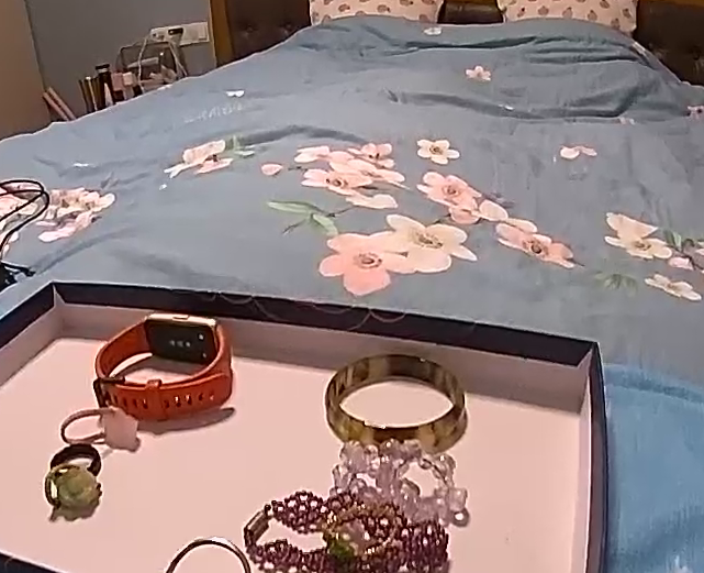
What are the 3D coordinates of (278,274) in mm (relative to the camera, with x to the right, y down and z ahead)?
(-60, -10, 553)

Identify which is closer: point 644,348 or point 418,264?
point 644,348

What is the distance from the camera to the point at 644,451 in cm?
26.6

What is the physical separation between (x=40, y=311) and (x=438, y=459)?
24.1cm

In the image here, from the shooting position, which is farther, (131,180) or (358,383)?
(131,180)

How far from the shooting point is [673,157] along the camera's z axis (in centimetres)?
108.4

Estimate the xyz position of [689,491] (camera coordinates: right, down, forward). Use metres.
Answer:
(0.142, 0.073, 0.244)

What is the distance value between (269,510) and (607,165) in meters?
0.948

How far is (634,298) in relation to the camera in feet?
1.859

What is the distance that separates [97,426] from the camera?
287mm

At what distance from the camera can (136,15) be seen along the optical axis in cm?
250.5

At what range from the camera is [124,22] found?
8.301 ft

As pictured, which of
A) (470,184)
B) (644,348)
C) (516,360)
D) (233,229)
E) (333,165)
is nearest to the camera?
(516,360)

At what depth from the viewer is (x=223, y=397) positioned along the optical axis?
297 millimetres

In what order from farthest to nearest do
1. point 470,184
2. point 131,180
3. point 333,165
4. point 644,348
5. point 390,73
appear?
point 390,73 > point 131,180 > point 470,184 > point 333,165 > point 644,348

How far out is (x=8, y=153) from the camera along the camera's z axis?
3.933 ft

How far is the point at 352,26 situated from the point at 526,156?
44.57 inches

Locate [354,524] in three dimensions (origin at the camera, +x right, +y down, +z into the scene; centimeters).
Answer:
(0.2, 8.1, 22.3)

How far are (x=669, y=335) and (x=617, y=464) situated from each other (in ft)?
0.961

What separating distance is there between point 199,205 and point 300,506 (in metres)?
0.484

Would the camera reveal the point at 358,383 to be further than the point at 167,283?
No

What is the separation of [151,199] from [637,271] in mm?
525

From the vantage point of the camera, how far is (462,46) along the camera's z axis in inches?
71.32
